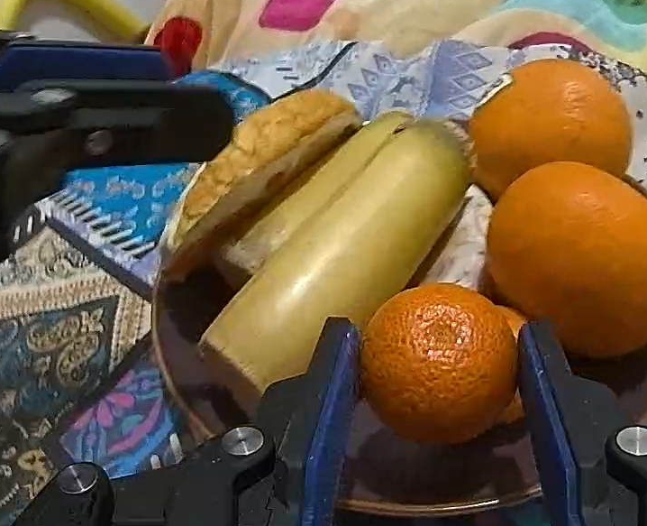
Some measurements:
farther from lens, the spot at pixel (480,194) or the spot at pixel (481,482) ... the spot at pixel (480,194)
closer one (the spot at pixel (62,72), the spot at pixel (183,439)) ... the spot at pixel (62,72)
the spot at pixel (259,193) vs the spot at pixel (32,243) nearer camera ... the spot at pixel (259,193)
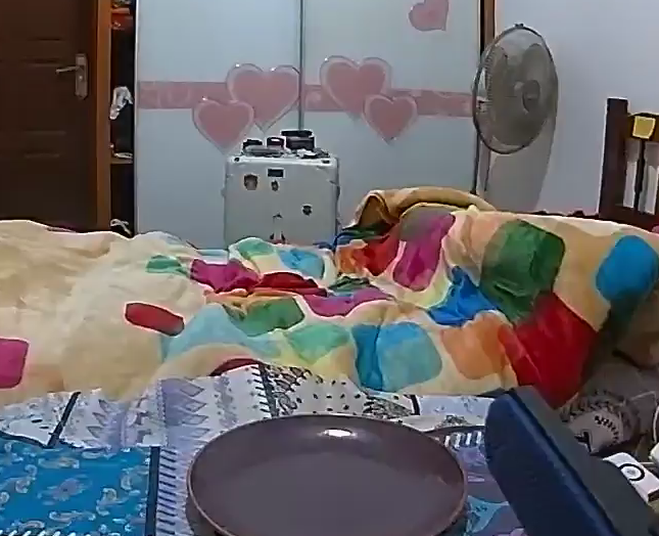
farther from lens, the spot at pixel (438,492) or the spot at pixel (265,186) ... the spot at pixel (265,186)
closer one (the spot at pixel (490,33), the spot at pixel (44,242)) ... the spot at pixel (44,242)
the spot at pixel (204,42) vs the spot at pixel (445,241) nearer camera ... the spot at pixel (445,241)
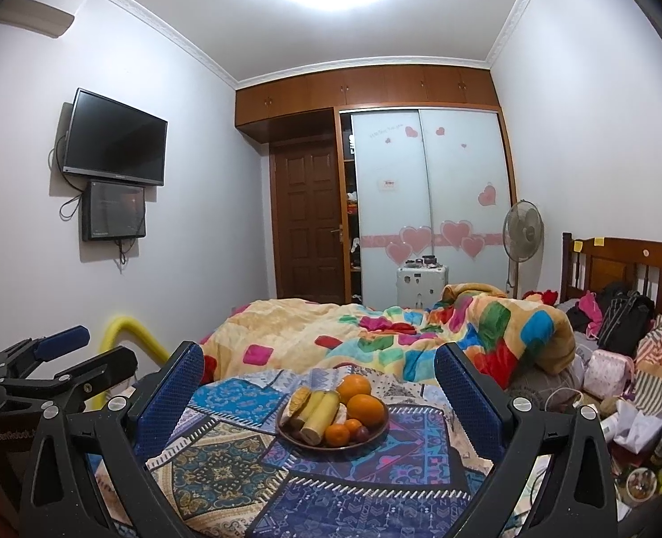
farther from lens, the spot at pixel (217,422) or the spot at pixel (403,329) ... the spot at pixel (403,329)
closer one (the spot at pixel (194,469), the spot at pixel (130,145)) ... the spot at pixel (194,469)
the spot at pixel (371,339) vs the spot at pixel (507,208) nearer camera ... the spot at pixel (371,339)
